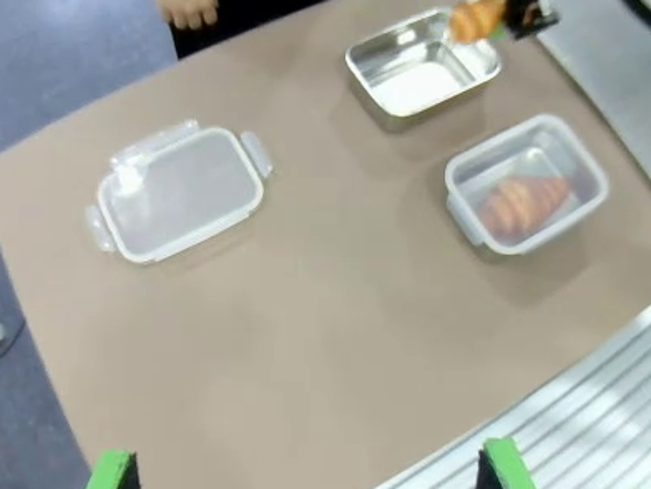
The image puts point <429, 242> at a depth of 27.8 in.
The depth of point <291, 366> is 25.3 in.
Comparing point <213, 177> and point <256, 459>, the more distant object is point <213, 177>.
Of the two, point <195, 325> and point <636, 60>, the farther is point <636, 60>.
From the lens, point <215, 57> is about 31.2 in away.
